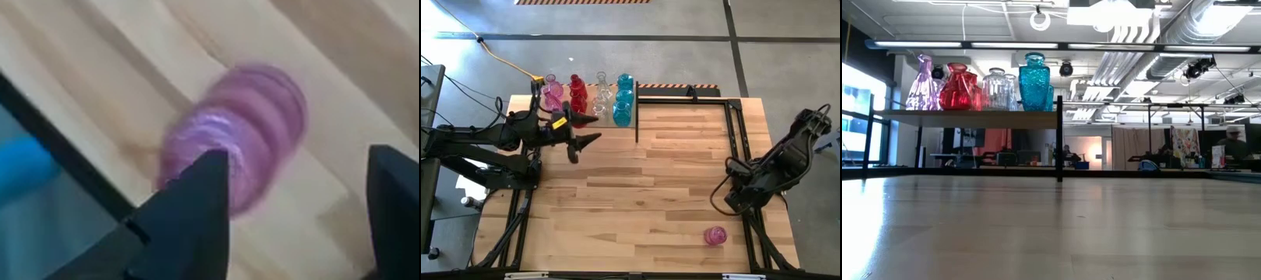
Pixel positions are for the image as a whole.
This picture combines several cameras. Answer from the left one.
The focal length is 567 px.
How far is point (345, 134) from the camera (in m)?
0.358
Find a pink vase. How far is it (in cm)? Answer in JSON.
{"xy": [239, 138], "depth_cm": 28.1}
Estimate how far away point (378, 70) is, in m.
0.342
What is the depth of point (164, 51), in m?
0.379
